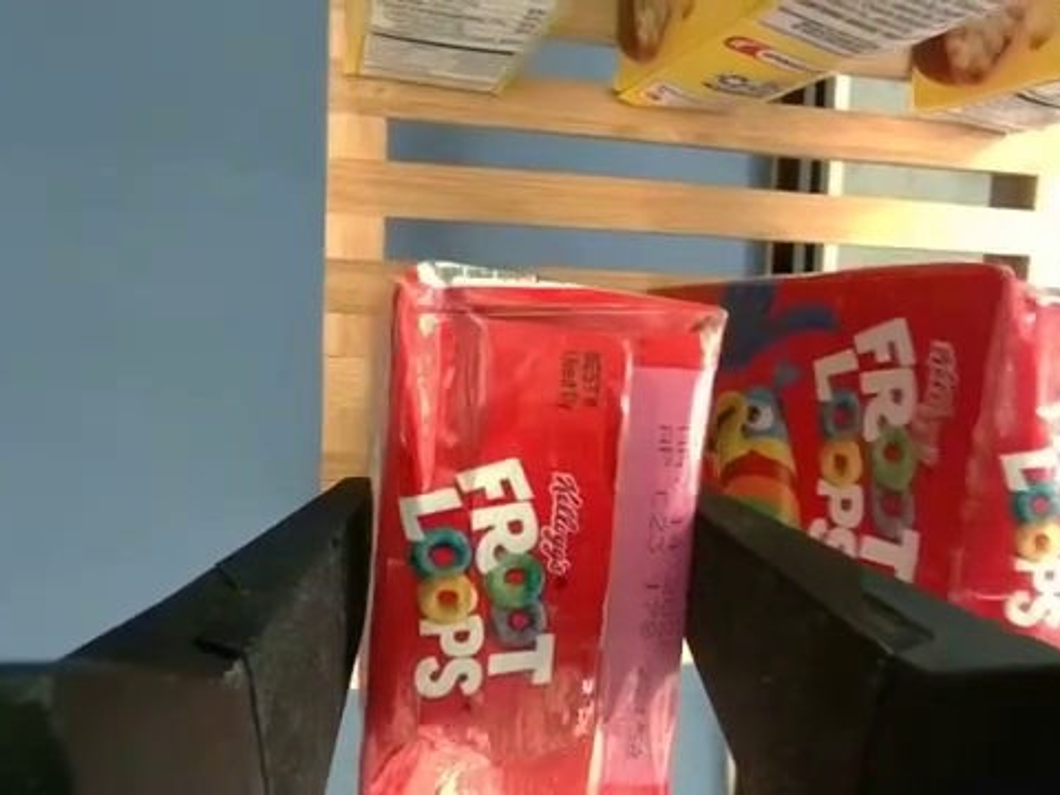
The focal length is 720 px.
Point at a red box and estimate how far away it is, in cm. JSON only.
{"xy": [526, 361], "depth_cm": 8.7}
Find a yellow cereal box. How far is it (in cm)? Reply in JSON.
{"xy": [442, 43], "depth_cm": 16.7}
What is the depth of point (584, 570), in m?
0.09
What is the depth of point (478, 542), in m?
0.09
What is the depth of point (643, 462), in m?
0.09
